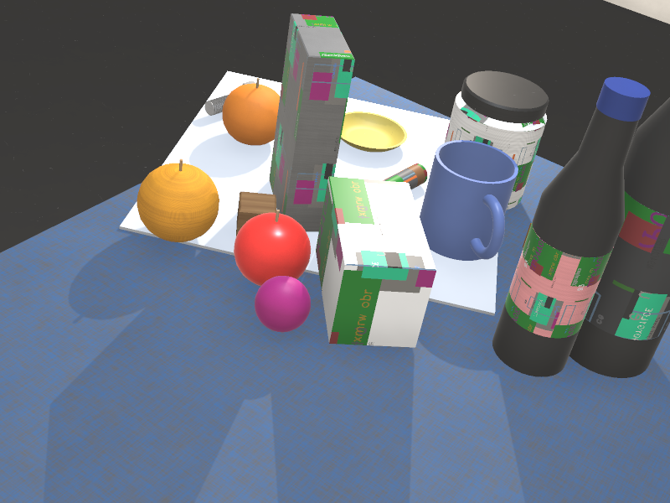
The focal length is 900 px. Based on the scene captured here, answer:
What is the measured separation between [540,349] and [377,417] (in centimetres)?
14.0

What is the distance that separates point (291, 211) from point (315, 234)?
0.033 metres

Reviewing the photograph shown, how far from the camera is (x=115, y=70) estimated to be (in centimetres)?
279.2

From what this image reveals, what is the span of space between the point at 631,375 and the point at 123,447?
0.394m

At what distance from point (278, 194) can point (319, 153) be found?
7.7 cm

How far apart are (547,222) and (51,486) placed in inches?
14.53

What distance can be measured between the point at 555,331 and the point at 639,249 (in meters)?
0.085

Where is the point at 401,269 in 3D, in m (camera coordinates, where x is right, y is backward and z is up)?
(0.048, -0.650, -0.013)

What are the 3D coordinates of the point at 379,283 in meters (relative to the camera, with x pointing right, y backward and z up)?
(0.033, -0.655, -0.023)

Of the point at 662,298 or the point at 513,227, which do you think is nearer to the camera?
the point at 662,298

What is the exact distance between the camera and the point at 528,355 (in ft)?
2.252

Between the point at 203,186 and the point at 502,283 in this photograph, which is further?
the point at 502,283

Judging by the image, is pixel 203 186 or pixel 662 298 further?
pixel 203 186

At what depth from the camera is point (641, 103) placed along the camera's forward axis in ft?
1.905

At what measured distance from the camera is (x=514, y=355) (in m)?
0.693

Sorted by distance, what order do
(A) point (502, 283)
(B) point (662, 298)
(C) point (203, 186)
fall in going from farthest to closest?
(A) point (502, 283) > (C) point (203, 186) > (B) point (662, 298)

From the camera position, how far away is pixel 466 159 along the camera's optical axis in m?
0.825

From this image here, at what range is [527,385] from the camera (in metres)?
0.687

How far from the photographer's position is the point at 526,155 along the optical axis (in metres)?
0.843

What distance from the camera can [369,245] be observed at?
2.183 ft

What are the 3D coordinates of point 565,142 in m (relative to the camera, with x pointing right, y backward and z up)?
(0.732, -2.865, 0.344)

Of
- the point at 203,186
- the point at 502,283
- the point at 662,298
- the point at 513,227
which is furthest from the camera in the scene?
the point at 513,227

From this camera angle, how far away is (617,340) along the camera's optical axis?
2.262 ft
